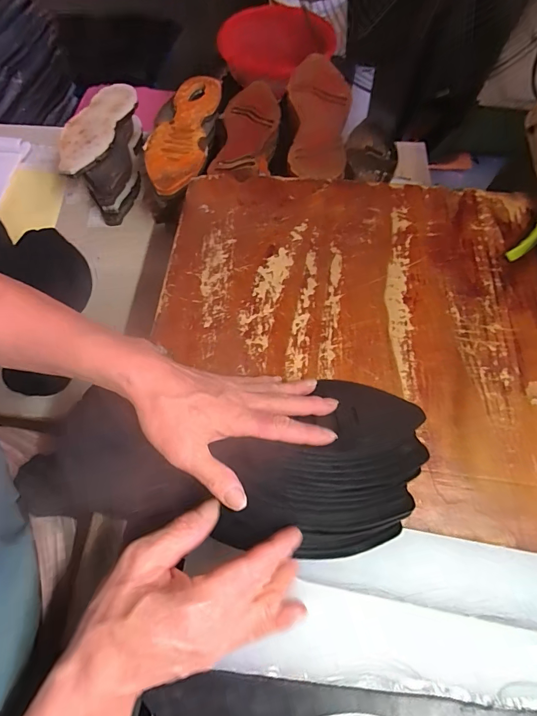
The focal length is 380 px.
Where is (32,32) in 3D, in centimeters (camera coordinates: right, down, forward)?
(-92.4, -127.5, 134.7)

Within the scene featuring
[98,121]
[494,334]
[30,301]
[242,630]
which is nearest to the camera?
[242,630]

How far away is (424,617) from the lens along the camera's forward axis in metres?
0.30

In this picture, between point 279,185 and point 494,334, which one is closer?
point 494,334

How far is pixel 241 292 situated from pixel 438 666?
1.203 feet

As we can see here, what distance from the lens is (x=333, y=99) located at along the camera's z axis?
650 millimetres

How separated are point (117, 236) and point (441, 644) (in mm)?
746

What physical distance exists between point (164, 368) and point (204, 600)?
163mm

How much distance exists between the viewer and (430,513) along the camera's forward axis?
0.36 meters

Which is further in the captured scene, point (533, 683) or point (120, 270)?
point (120, 270)

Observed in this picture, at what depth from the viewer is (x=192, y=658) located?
0.23 m

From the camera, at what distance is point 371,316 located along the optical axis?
0.43 metres

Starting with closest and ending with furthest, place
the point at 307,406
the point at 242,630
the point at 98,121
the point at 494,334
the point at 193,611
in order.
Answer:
the point at 193,611, the point at 242,630, the point at 307,406, the point at 494,334, the point at 98,121

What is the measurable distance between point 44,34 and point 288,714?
210.3cm

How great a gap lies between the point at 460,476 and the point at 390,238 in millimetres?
279

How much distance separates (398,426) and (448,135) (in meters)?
1.81

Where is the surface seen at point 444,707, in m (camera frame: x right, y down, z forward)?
(0.118, 0.235, 0.280)

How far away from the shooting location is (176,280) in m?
0.45

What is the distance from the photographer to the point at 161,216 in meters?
0.72

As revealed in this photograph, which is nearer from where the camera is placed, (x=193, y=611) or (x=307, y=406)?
(x=193, y=611)

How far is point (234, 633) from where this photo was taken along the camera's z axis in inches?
10.10

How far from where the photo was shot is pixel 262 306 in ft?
1.44

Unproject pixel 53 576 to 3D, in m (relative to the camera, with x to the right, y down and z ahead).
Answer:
(-0.200, 0.201, 0.349)
